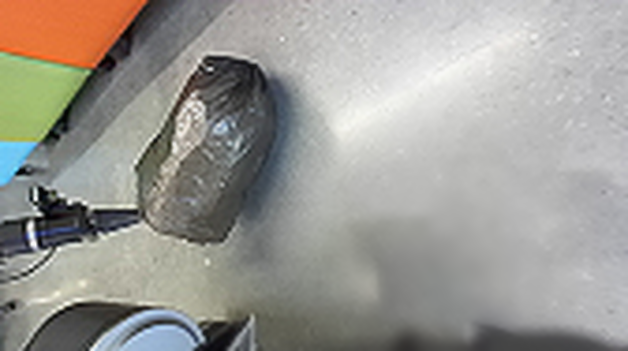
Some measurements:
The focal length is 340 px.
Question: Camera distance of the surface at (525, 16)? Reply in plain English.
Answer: In camera coordinates, the surface at (525, 16) has a depth of 18 in.

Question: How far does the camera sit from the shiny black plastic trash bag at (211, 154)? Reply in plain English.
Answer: The camera sees the shiny black plastic trash bag at (211, 154) at a depth of 23 in.

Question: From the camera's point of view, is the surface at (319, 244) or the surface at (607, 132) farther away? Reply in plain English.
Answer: Of the two, the surface at (607, 132) and the surface at (319, 244), the farther is the surface at (319, 244).

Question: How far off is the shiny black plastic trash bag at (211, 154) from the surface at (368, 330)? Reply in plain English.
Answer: The straight-line distance between the surface at (368, 330) and the shiny black plastic trash bag at (211, 154) is 16 in.

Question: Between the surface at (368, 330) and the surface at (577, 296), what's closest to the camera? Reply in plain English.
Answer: From the camera's viewpoint, the closer of the surface at (368, 330) and the surface at (577, 296) is the surface at (577, 296).

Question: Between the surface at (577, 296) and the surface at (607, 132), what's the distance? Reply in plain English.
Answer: A straight line from the surface at (577, 296) to the surface at (607, 132) would be 8 in long.

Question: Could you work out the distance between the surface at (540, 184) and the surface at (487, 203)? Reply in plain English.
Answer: As the crow flies, the surface at (540, 184) to the surface at (487, 203) is 3 in.

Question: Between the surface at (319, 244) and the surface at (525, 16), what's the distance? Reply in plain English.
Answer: The direct distance between the surface at (319, 244) and the surface at (525, 16) works out to 19 in.

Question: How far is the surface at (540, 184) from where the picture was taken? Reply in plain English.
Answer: Measured from the camera, the surface at (540, 184) is 18 in away.

